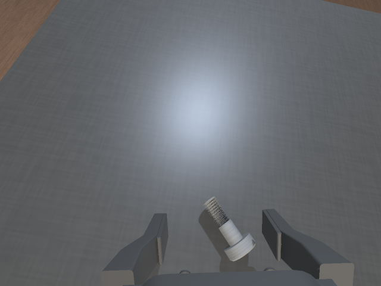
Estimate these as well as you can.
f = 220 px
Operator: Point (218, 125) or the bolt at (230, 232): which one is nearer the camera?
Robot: bolt at (230, 232)
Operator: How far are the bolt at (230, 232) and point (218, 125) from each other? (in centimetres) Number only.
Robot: 10
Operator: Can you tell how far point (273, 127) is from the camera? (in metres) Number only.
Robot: 0.23
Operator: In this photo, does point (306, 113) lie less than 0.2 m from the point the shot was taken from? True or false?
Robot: false
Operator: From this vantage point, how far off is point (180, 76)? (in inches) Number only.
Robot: 10
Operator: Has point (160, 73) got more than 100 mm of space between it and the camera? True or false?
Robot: true
